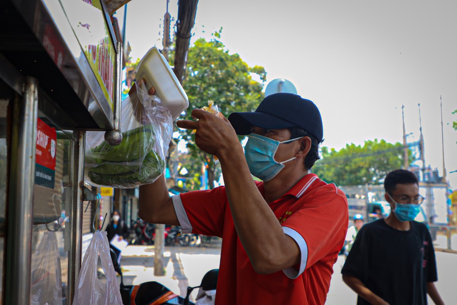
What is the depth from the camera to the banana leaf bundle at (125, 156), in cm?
160.6
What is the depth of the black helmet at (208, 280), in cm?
283.4
